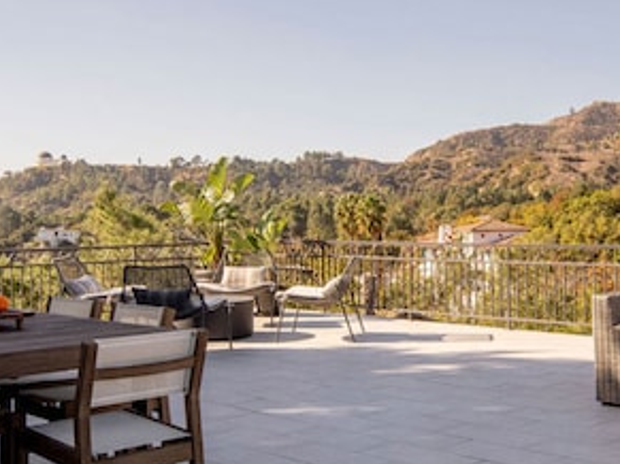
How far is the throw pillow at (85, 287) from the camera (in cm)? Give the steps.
Edges: (63, 289), (100, 284)
True span ~ 34.0 cm
Span in pixels = sqrt((100 - 63)**2 + (289 - 284)**2) = 37 px
Focal length ~ 840 px
Depth = focal length * true span / span in pixels = 840 * 34.0 / 37 = 771.9 cm
